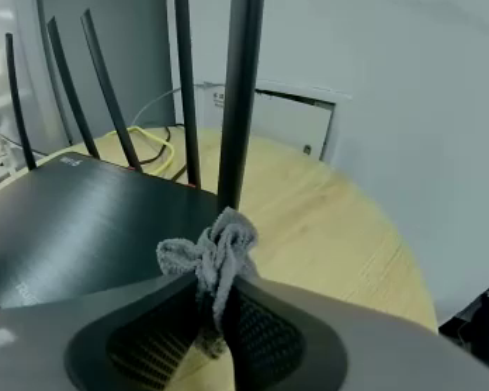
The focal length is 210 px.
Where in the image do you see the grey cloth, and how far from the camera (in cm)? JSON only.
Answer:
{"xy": [213, 252], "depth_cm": 11.0}

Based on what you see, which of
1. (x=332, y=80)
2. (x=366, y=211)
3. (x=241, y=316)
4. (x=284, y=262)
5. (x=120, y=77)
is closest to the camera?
(x=241, y=316)

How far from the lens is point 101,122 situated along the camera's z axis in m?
0.442

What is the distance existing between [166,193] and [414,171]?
383 mm

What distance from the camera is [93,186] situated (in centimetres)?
17.7

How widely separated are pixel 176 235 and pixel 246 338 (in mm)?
83

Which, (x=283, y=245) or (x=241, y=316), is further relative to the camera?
(x=283, y=245)

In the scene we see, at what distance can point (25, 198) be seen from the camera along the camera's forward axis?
149mm

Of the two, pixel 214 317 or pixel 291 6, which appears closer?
pixel 214 317

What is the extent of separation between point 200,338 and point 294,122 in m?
0.340

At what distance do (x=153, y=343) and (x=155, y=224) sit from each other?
0.094 meters

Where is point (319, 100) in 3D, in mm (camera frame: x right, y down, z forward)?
(132, -159, 336)

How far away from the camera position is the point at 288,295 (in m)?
0.085

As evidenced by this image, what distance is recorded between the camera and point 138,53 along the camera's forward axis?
48.0 centimetres

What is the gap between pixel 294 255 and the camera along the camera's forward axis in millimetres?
194

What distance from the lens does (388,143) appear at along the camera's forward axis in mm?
315

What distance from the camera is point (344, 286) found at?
6.74 inches

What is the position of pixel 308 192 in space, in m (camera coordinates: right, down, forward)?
(0.082, -0.004, 0.271)
